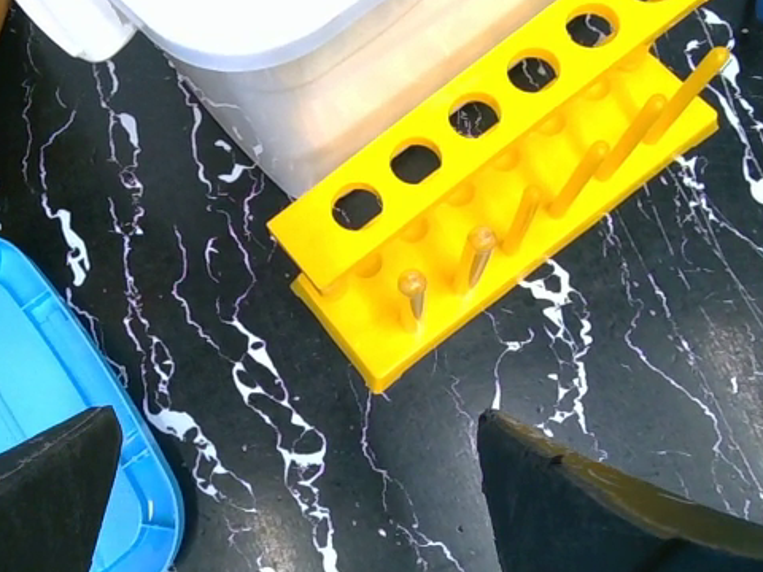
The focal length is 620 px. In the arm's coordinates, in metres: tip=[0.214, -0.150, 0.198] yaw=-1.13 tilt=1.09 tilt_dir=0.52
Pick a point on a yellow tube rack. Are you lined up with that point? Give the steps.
Yellow tube rack: pixel (603, 100)
Spot straight below the gripper: (348, 454)
Offset right in the image ~ 0.140 m
Offset up in the image ~ 0.188 m
Image right, in the arm's axes = (cos(yaw), sin(yaw)) = (cos(-1.13), sin(-1.13)) = (0.427, -0.904)
Image up, in the arm's axes = (-sin(yaw), cos(yaw)) = (0.904, 0.427)
Move = offset right * image right + offset up * image up = 0.140 * (0.427, -0.904) + 0.188 * (0.904, 0.427) = (0.230, -0.046) m
Target = tip + move = (0.214, -0.150) + (0.230, -0.046) = (0.444, -0.196) m
Distance to move = sqrt(0.230**2 + (-0.046)**2) = 0.235 m
Lined up (within 0.02 m)? 0.235 >= 0.02, so no
